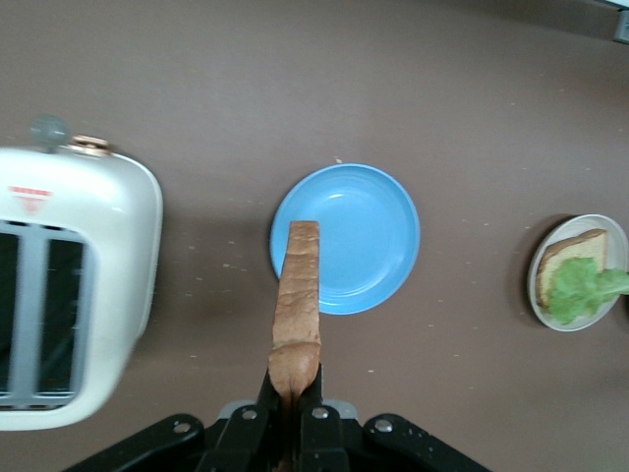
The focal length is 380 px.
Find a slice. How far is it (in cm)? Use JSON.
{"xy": [588, 245], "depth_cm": 60.4}
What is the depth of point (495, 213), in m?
0.571
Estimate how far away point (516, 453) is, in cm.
69.0
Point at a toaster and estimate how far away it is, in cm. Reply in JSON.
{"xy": [82, 206], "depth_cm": 27.8}
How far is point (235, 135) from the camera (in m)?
0.448
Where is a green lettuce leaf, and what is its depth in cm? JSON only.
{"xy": [582, 289], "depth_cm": 58.9}
